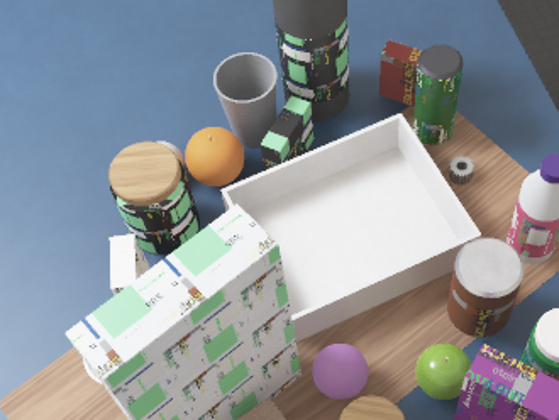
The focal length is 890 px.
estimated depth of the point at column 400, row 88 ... 1193 mm
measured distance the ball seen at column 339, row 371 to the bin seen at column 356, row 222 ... 233 mm
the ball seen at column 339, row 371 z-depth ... 949 mm
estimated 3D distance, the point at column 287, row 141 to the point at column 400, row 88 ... 189 mm
